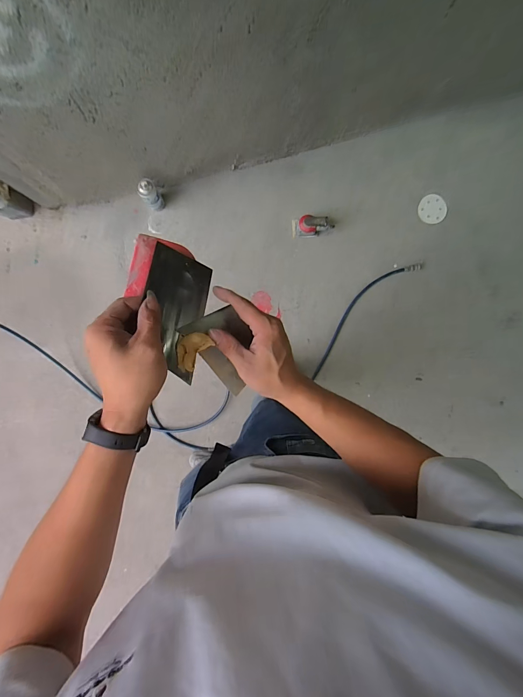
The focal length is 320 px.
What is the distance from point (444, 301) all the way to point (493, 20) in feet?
3.007

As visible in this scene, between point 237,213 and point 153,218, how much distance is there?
344mm

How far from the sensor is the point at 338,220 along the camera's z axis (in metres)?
1.303

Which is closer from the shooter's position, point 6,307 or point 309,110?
point 309,110

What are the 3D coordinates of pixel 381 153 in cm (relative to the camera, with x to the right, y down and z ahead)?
(46.6, -75.9, 125.6)

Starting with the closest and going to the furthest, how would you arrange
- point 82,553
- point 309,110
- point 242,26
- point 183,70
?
point 82,553
point 242,26
point 183,70
point 309,110

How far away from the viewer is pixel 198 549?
13.23 inches

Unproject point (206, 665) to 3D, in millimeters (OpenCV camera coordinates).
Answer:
(-33, 193, 197)

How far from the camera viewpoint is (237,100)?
949 mm

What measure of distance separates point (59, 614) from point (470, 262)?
1625 mm

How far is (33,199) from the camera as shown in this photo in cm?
122.5

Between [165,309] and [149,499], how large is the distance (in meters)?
1.216

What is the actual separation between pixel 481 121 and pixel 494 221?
367mm

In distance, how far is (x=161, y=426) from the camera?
1.345 m

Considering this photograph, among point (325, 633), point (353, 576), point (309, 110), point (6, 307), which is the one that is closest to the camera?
point (325, 633)

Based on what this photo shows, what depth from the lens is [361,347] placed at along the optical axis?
137.2cm

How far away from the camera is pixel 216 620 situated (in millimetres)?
223

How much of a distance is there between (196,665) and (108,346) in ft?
0.800

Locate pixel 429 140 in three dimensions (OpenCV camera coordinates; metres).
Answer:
(0.641, -0.796, 1.235)

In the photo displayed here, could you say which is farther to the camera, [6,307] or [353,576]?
[6,307]

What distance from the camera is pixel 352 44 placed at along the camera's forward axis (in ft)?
2.780

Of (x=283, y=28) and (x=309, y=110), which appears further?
(x=309, y=110)

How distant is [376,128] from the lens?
1.242 meters
